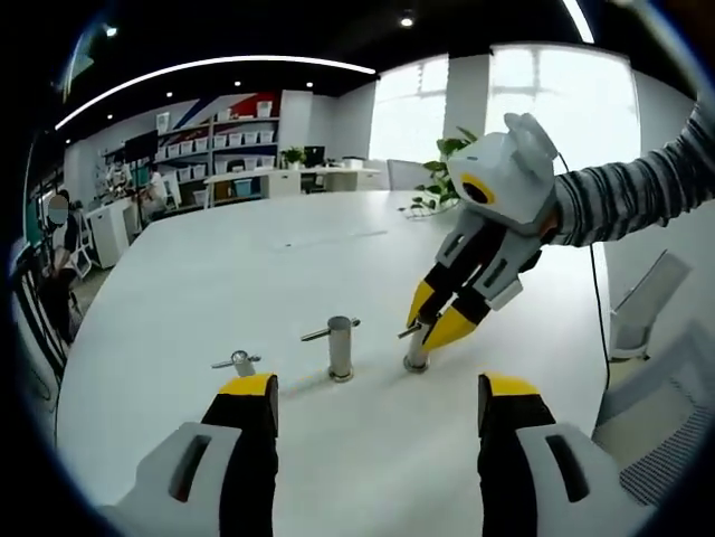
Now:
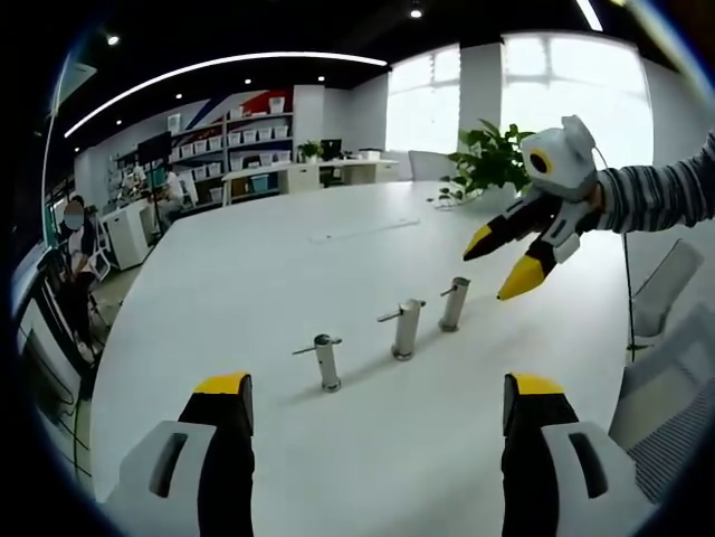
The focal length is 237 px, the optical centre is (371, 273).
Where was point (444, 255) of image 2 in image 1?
[408, 266]
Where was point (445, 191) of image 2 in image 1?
[417, 201]
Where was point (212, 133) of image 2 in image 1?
[199, 134]
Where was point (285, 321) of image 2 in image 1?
[234, 330]
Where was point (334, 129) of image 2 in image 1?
[319, 136]
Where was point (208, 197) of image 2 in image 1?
[191, 199]
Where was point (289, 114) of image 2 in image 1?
[276, 119]
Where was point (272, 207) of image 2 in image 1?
[249, 212]
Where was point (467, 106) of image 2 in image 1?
[452, 117]
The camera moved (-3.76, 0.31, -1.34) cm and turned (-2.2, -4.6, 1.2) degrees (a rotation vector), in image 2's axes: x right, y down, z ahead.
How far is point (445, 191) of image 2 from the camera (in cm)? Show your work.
Match in image 1: (417, 201)
Lens distortion: small
Corrected for the turn = (417, 201) rotated by (2.2, 4.6, -1.2) degrees = (436, 188)
Disparity in x = 436 - 445 = -9 px, too small to triangulate
Estimated depth ~ 75.2 cm
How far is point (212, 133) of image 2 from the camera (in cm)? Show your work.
Match in image 1: (199, 134)
Lens distortion: too large to triangulate
Estimated depth ~ 347.6 cm
